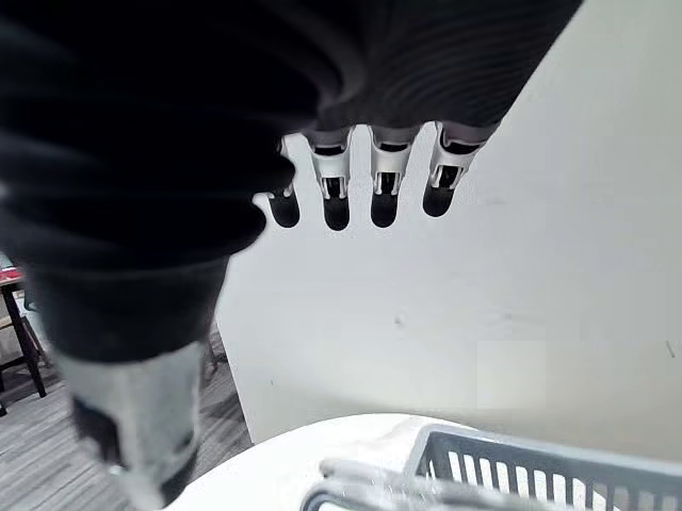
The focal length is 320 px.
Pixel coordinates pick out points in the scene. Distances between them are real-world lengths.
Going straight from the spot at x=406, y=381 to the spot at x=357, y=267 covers 24.7 centimeters.
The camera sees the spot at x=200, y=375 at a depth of 8.3 centimeters.
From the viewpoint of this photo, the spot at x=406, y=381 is 63.3 centimeters away.
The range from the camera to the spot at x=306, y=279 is 66.1 centimeters.
